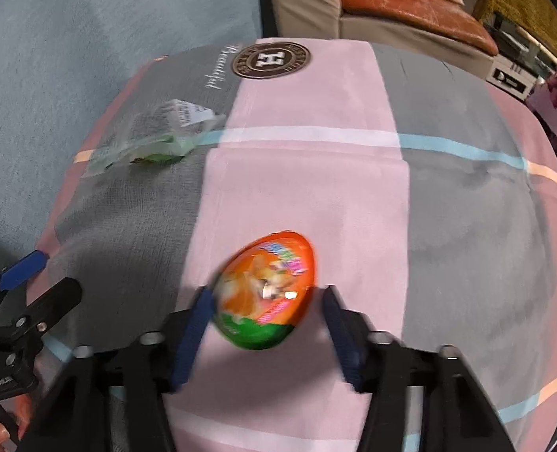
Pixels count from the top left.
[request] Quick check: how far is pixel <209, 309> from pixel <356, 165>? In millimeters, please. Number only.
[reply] 124
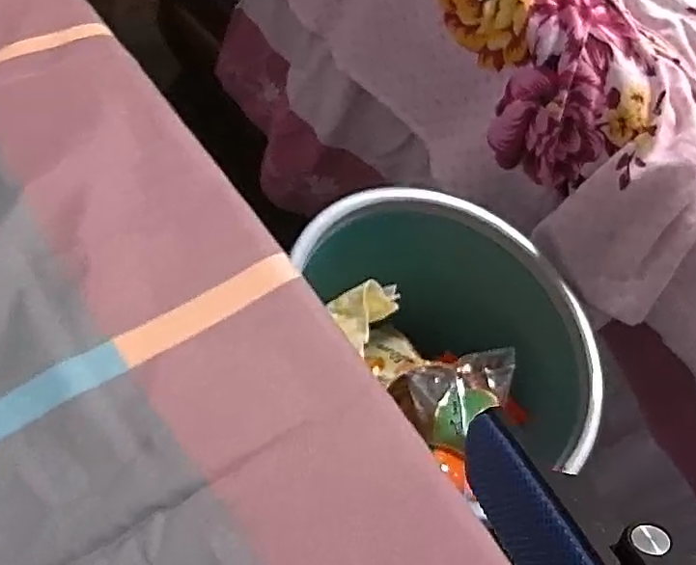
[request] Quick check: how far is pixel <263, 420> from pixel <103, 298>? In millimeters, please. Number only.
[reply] 85
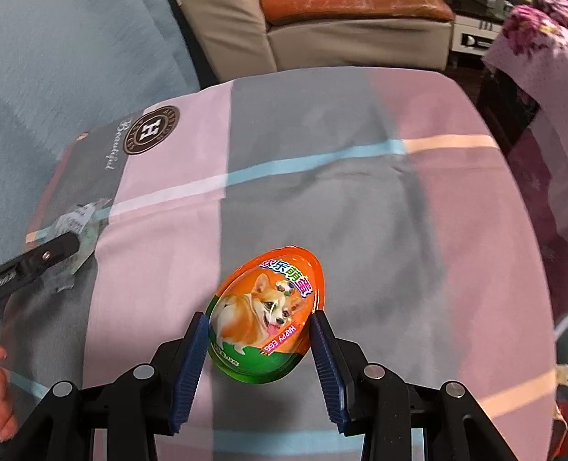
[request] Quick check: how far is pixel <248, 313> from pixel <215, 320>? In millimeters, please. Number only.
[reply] 15
